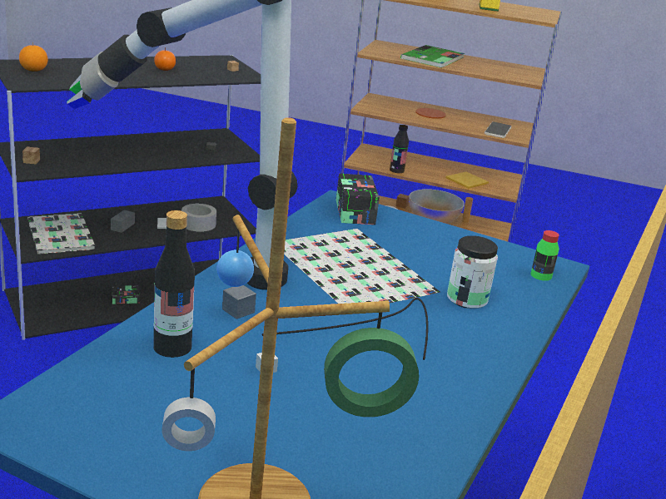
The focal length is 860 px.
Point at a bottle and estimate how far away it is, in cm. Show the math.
Location: (545, 256)
Endpoints: (540, 279), (551, 231)
Span in pixels = √((551 - 540)² + (279 - 231)²) = 49 px
Real span ≈ 10.2 cm
Depth = focal length × real span / span in pixels = 860 × 10.2 / 49 = 179.0 cm
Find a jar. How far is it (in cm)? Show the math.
Location: (472, 272)
Endpoints: (465, 308), (479, 236)
Span in pixels = √((479 - 465)² + (308 - 236)²) = 73 px
Real span ≈ 13.4 cm
Depth = focal length × real span / span in pixels = 860 × 13.4 / 73 = 157.9 cm
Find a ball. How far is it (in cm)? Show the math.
Location: (235, 268)
Endpoints: (217, 268), (253, 268)
Span in pixels = 253 - 217 = 36 px
Real span ≈ 4.1 cm
Depth = focal length × real span / span in pixels = 860 × 4.1 / 36 = 97.9 cm
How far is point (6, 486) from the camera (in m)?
1.944
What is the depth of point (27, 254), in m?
2.417
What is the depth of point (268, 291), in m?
0.926
